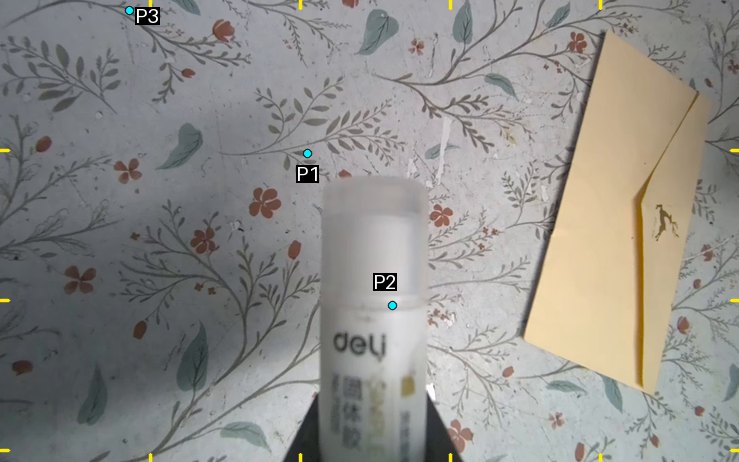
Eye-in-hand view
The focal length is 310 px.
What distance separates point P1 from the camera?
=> Point P1 sits about 17.8 cm away.
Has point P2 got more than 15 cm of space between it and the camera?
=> no
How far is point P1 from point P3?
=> Roughly 11.6 cm in a straight line.
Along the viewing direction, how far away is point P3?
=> That's 16.4 cm.
